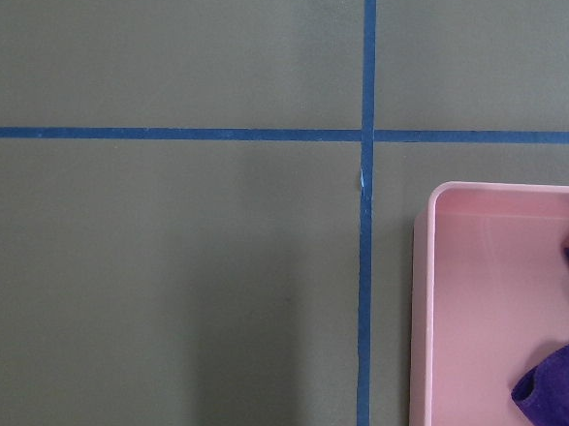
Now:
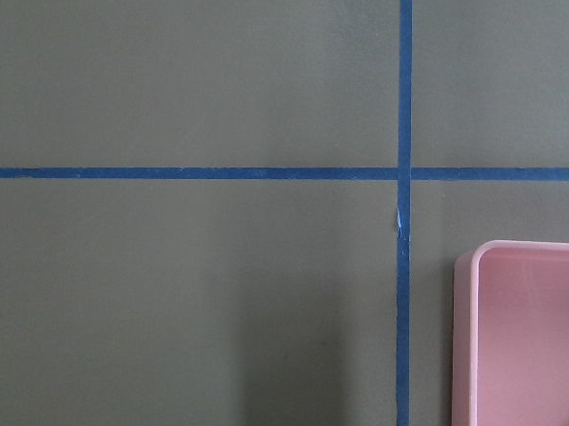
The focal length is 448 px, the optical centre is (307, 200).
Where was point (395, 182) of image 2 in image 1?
[359, 143]
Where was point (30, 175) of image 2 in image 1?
out of view
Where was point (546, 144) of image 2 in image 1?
[499, 109]
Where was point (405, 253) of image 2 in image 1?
[368, 211]
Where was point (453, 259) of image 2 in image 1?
[413, 217]
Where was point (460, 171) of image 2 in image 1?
[420, 134]
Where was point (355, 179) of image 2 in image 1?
[320, 140]
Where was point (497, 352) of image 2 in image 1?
[454, 305]
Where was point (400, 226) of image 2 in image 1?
[363, 185]
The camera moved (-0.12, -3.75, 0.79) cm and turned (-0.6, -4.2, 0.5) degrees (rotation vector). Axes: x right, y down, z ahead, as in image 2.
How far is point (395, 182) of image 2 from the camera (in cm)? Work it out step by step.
Match in image 1: (359, 143)
Lens distortion: small
Without the rotation = (359, 143) rotated by (0.6, 4.2, -0.5) degrees = (392, 137)
Parallax in y = 137 - 182 = -45 px
Pixels from centre = 137 - 200 = -63 px
Depth = (focal length · move down - pixels from centre · move ahead) / parallax = (448 · (-3.75) - (-63) · 0.79) / (-45) = (-1680 - (-49.77)) / (-45) = -1630.23 / (-45) = 36.2 cm
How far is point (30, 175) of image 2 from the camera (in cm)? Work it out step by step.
Match in image 1: out of view, so can't triangulate
Estimated depth ≈ 41.1 cm
